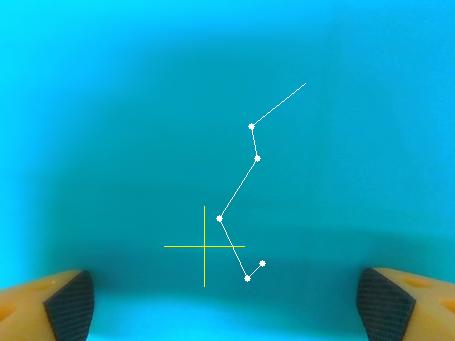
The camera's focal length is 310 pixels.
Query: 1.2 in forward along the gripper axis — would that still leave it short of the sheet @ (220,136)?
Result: no
